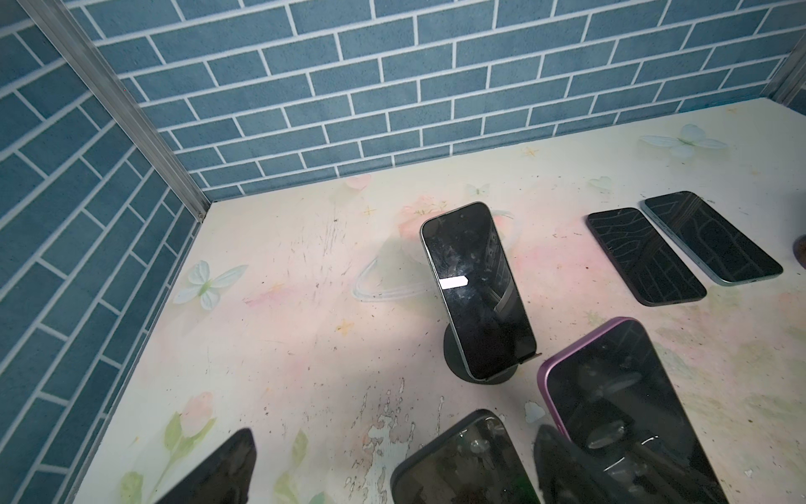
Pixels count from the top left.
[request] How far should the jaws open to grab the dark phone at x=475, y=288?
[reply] Approximately 7.0 centimetres.
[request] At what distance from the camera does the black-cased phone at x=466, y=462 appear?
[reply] Approximately 15.4 centimetres.
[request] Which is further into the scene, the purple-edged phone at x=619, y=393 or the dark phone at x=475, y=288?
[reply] The dark phone.
